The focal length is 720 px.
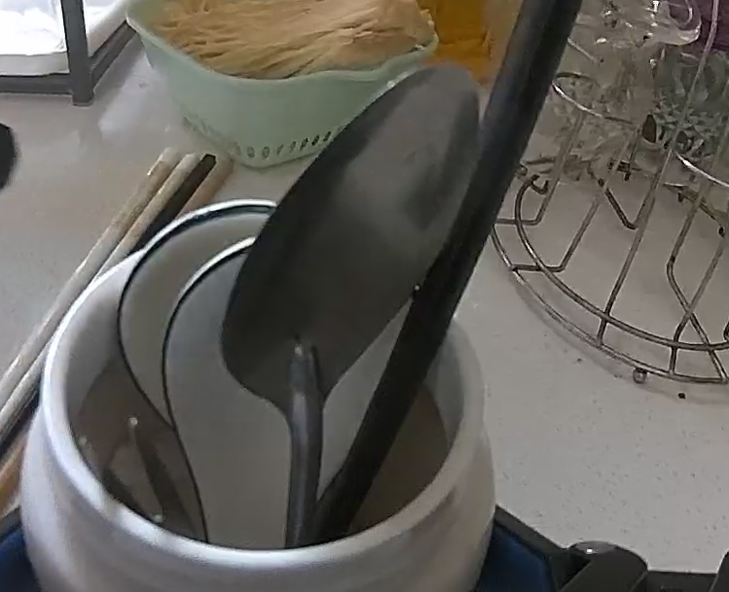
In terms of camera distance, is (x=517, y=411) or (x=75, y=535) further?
(x=517, y=411)

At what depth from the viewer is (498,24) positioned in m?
0.44

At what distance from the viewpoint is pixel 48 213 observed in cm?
32.8

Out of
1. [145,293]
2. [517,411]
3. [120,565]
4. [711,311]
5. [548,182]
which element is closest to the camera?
[120,565]

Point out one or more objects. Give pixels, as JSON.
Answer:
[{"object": "long black handle", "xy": [524, 127]}, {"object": "dark ladle", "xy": [358, 263]}]

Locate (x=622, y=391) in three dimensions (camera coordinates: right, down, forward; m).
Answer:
(0.112, 0.039, 0.293)

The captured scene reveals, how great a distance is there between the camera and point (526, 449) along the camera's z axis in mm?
264

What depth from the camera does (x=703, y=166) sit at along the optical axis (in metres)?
0.35

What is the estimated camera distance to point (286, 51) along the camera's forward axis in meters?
0.34

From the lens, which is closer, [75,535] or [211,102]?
[75,535]

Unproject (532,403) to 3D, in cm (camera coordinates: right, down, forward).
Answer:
(6.8, 4.2, 28.1)

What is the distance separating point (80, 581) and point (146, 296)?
0.154 feet

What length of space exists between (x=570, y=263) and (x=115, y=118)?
268mm

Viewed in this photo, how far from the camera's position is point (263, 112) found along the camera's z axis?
325 mm

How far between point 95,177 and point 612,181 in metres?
0.29

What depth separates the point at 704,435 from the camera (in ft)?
0.92

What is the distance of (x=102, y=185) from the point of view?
1.142 feet

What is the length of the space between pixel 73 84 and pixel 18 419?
9.34 inches
